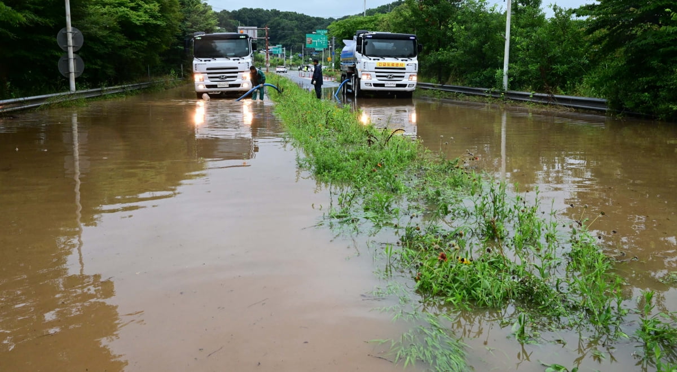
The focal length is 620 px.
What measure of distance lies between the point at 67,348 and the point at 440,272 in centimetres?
237

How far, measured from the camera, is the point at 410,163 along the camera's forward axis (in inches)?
354

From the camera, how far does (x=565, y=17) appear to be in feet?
72.5

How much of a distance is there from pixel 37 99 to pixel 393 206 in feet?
52.6

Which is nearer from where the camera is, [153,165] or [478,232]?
[478,232]

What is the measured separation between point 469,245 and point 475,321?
5.02 ft

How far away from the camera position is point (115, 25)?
2662cm

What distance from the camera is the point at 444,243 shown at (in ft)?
17.0

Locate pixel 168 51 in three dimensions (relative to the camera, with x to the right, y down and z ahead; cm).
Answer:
(-1324, -1053, 4847)

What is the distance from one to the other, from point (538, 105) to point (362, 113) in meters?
6.61

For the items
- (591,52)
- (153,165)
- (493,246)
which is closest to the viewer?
(493,246)

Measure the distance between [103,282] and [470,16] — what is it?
85.8ft

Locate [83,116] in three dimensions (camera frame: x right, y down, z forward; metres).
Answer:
(-7.07, -1.92, 17.19)

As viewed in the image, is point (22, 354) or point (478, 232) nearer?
point (22, 354)

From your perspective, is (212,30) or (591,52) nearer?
(591,52)

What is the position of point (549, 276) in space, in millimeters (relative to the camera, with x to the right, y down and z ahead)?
(1512, 646, 4441)

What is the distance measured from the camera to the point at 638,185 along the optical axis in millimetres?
7656

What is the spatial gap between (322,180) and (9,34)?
14.1m

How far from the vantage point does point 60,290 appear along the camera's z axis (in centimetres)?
424

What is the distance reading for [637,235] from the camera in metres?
5.52

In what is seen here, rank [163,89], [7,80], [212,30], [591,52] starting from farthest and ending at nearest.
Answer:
1. [212,30]
2. [163,89]
3. [7,80]
4. [591,52]

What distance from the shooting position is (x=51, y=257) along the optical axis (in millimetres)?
4934

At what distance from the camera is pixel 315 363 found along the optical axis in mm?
3275
